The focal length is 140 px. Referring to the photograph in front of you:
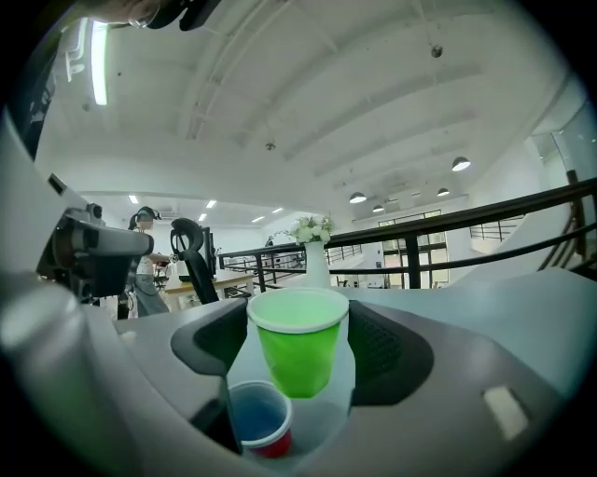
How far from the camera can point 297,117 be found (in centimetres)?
266.6

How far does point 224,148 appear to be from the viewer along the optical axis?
9.386ft

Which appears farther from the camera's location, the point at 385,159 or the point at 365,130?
the point at 385,159

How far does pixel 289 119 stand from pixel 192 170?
244.0cm

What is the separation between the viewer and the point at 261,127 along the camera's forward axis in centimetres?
263.5

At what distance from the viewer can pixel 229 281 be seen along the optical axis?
46.58 inches

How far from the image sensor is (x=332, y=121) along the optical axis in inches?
113.03

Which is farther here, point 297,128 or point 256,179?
point 256,179

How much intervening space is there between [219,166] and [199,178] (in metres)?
0.587

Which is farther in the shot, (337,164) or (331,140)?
(337,164)

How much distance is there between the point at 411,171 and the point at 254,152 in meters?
5.810

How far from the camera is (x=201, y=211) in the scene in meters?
5.527

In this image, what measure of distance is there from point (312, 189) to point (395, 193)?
383.4 centimetres

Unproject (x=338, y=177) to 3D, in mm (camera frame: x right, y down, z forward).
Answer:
(1500, -2166, 5319)

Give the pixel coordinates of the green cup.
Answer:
(297, 359)

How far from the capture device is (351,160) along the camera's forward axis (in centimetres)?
418.3

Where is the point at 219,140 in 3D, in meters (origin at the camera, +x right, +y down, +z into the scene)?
(-1.908, -2.156, 2.700)

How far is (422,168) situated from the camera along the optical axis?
420.5 cm

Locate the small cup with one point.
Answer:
(257, 420)
